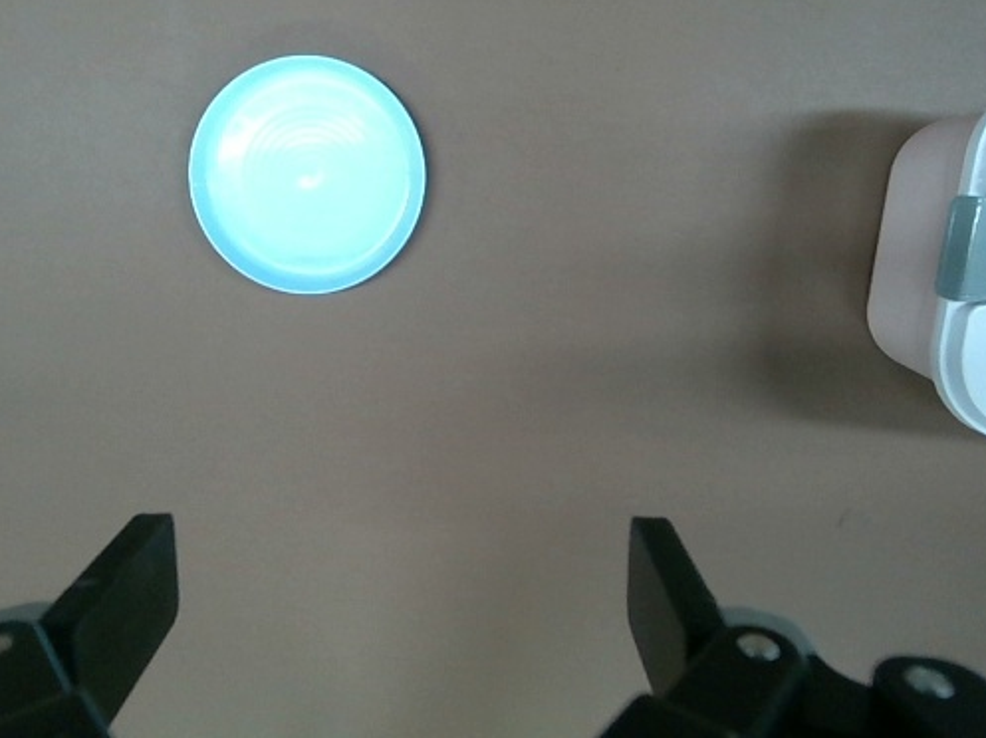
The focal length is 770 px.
object width the light blue plate at (x=306, y=157): 18.5 cm
the light blue plate at (x=306, y=157) distance to camera: 60.9 cm
